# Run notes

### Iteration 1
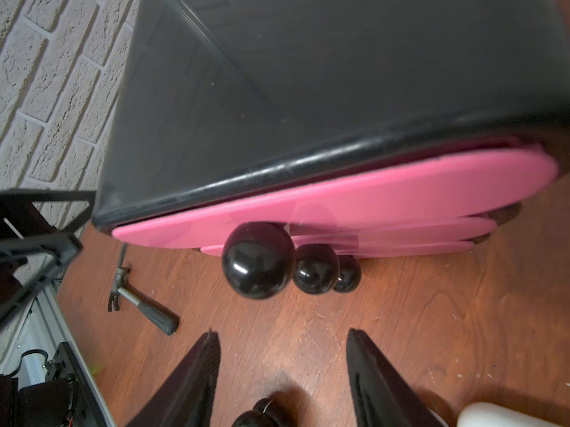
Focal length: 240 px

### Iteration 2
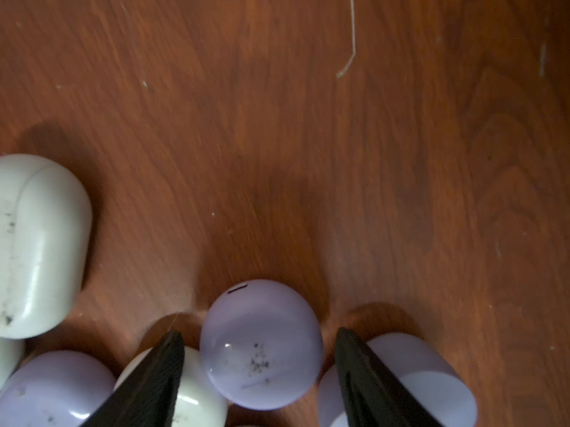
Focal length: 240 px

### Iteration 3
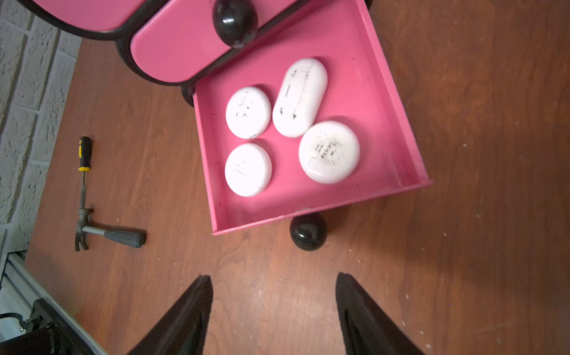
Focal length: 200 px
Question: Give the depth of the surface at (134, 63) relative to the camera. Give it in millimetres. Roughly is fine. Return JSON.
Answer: {"value_mm": 146}

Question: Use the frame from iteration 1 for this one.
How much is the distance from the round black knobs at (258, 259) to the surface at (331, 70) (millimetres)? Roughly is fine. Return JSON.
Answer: {"value_mm": 56}

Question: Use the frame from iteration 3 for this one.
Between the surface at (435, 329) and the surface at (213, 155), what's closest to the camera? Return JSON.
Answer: {"value": "surface at (435, 329)"}

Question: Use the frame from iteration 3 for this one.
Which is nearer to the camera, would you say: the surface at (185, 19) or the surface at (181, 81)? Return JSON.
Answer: {"value": "surface at (185, 19)"}

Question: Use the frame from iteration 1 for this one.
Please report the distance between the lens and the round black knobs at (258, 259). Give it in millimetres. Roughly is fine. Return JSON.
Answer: {"value_mm": 79}

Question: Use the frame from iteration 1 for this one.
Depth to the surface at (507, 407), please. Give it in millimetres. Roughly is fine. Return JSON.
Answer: {"value_mm": 158}

